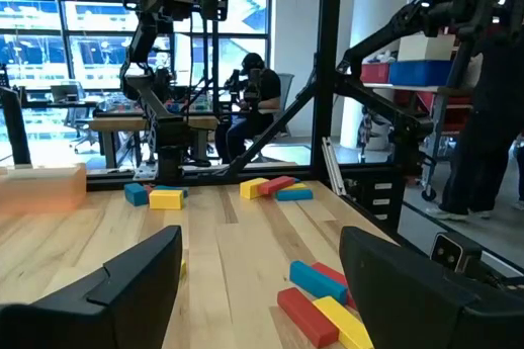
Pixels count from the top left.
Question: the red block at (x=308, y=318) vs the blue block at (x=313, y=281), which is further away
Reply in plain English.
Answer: The blue block is the more distant one.

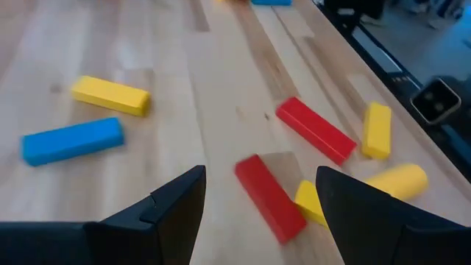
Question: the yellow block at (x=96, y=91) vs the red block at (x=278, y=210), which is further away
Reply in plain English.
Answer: The yellow block is the more distant one.

